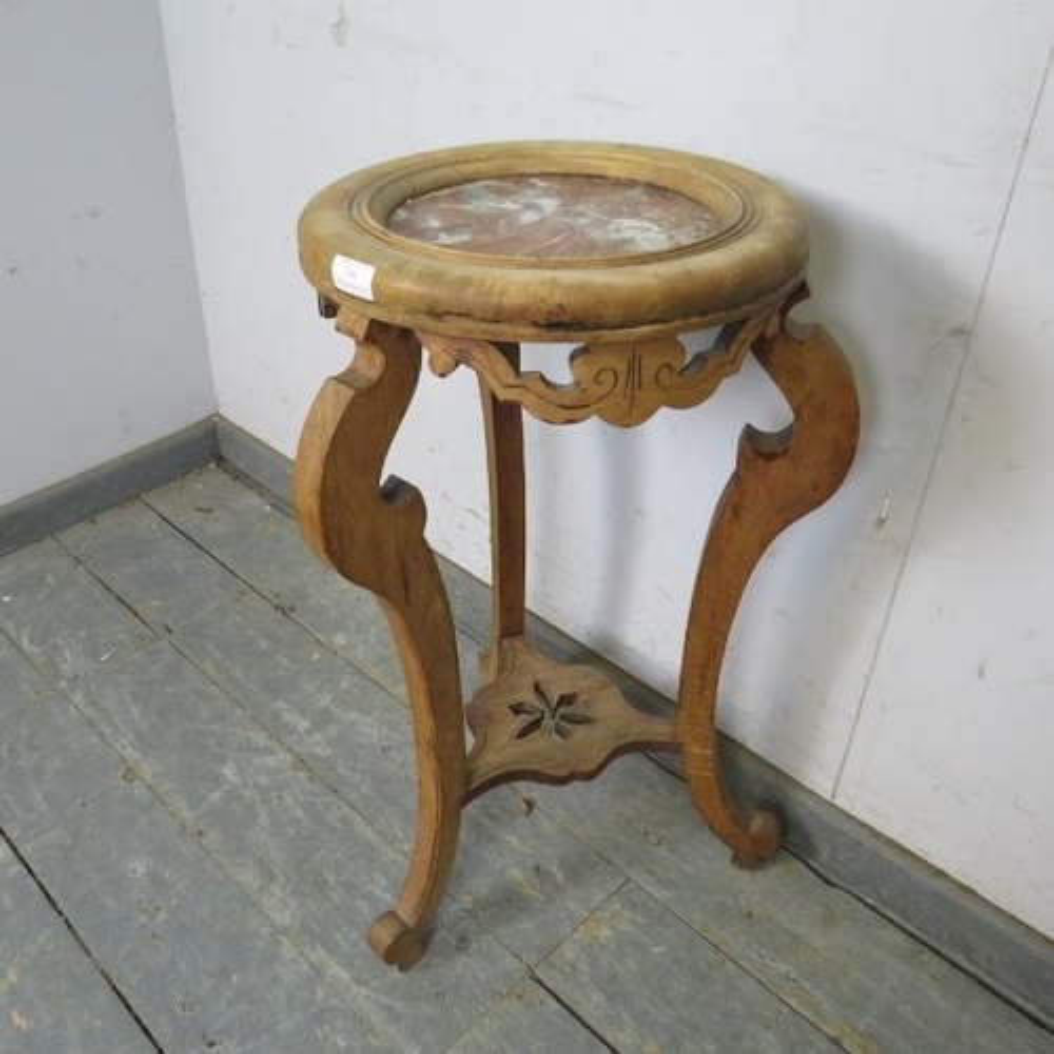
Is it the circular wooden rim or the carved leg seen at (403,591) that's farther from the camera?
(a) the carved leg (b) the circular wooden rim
a
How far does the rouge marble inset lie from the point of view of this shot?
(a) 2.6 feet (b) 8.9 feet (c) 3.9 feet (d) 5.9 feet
c
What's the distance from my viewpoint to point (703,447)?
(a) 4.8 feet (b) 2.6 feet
a
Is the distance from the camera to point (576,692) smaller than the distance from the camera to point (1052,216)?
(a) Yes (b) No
b
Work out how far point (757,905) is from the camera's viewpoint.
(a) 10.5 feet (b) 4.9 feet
b
